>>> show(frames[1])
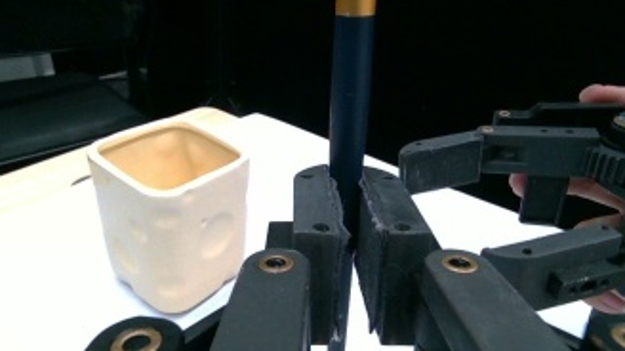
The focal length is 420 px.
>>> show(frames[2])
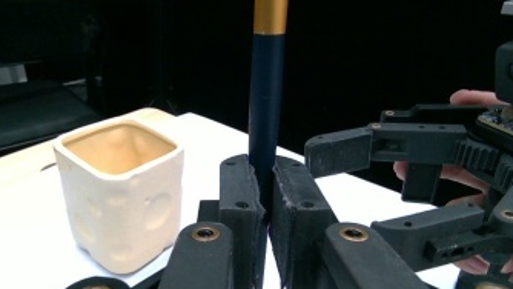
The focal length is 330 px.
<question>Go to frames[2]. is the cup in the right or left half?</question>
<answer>left</answer>
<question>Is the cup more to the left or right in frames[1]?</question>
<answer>left</answer>
